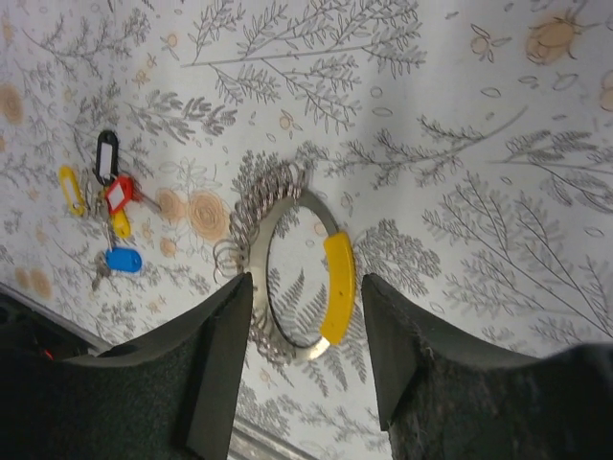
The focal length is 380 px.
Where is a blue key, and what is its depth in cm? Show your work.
Location: (122, 259)
Endpoints: (123, 247), (123, 271)
Size in pixels = 271 − 247 = 24 px
Physical size ≈ 2.3 cm
Depth = focal length × physical size ÷ size in pixels = 380 × 2.3 ÷ 24 = 36.4 cm
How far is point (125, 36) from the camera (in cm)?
28.2
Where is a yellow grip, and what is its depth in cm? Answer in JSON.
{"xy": [337, 244], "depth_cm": 24.2}
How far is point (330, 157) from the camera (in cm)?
23.3
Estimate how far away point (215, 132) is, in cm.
26.8
